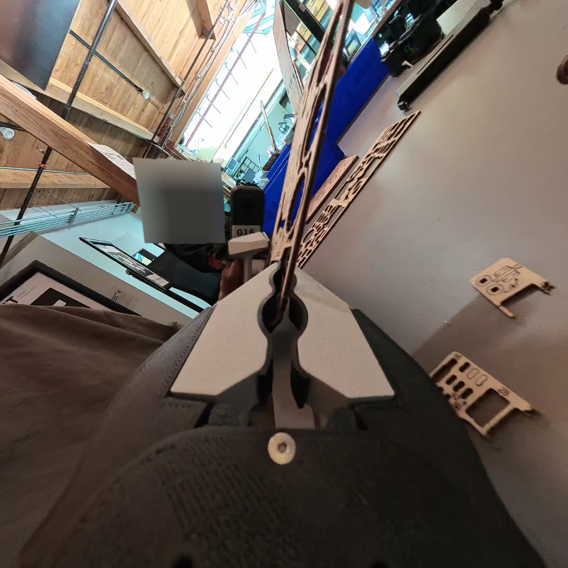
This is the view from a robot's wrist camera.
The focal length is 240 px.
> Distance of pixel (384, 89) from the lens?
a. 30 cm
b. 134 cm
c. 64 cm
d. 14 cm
c
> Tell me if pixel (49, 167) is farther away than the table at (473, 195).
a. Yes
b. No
a
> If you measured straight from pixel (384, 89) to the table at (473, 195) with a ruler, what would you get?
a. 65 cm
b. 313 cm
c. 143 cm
a
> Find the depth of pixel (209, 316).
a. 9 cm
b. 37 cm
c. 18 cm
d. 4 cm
a
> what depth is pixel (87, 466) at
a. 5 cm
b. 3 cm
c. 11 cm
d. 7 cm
a
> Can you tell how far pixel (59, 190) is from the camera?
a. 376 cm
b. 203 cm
a
